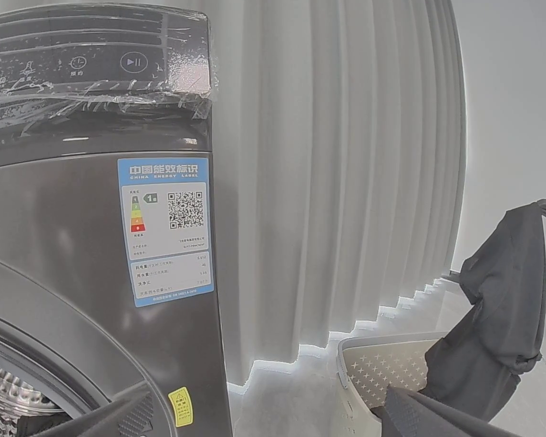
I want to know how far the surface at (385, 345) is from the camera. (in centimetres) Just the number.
52.2

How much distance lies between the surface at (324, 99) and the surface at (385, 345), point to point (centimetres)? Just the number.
78.6

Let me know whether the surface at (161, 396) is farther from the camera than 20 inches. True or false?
false

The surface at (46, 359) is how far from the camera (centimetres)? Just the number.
13.1

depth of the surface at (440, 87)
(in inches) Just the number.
54.2

